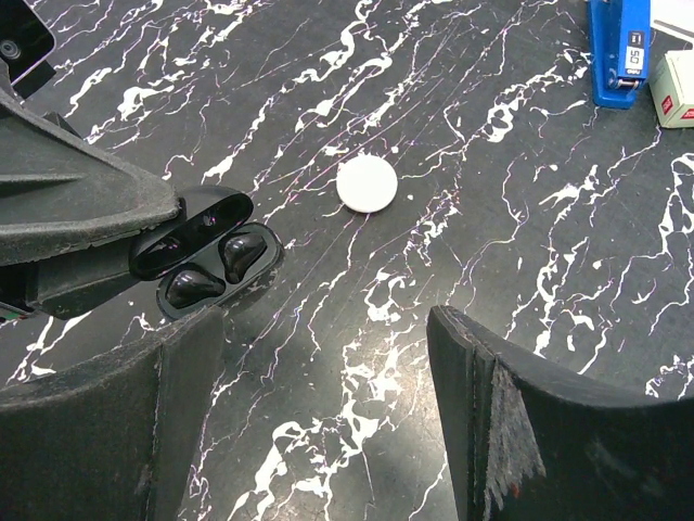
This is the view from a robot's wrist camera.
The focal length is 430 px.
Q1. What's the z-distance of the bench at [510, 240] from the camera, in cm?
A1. I'd say 34.1 cm.

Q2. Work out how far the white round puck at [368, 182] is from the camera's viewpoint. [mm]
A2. 346 mm from the camera.

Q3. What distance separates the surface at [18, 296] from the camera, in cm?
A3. Approximately 16.2 cm.

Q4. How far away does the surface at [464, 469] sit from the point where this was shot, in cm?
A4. Estimated at 10.7 cm.

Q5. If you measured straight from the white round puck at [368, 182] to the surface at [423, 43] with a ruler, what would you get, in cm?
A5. Approximately 17.7 cm.

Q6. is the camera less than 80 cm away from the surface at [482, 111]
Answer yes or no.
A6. Yes.

